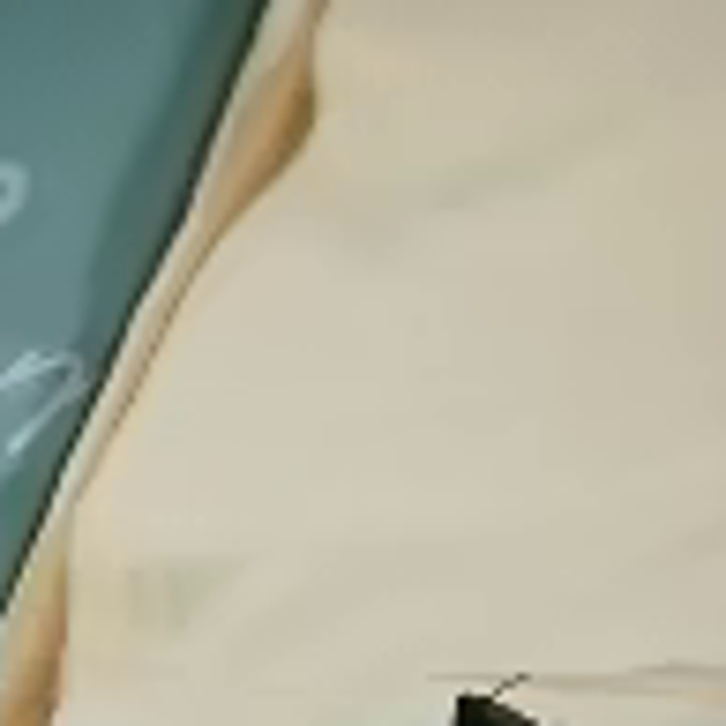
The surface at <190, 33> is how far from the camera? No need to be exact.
roughly 9 in
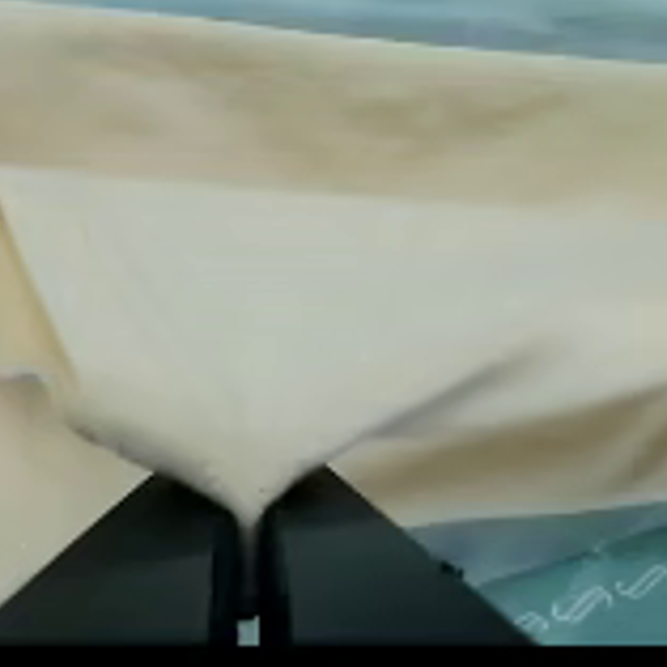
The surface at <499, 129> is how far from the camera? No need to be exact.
roughly 13 in
